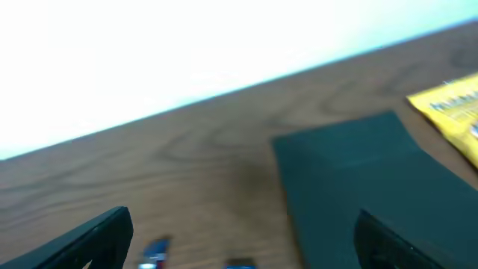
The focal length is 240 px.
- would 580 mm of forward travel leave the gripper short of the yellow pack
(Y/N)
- N
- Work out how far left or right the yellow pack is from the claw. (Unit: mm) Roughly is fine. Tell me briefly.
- 299 mm to the right, roughly.
